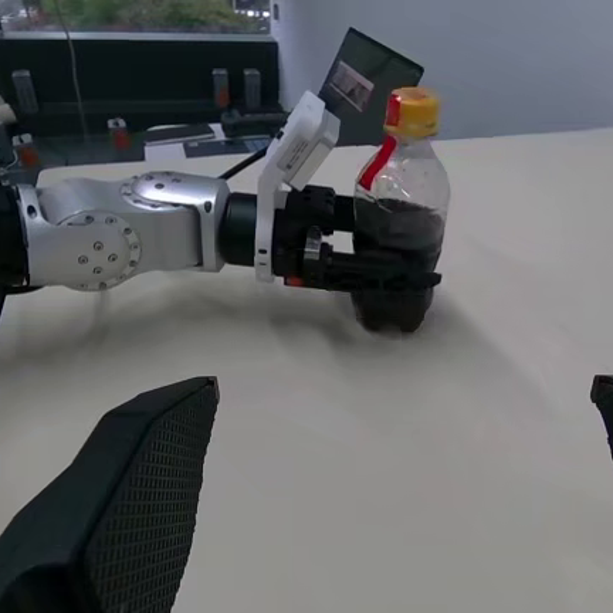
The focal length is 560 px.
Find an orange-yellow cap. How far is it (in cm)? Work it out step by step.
Location: (410, 117)
Edge pixels: (387, 110), (437, 113)
Apparent span = √((437 - 387)² + (113 - 110)²) = 50 px
True span ≈ 3.0 cm
Distance from the camera = focal length × true span / apparent span = 560 × 3.0 / 50 = 33.6 cm
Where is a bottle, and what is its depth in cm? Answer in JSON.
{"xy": [402, 195], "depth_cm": 34.2}
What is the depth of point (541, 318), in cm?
43.0
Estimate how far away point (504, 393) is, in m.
0.360
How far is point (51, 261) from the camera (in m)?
0.320
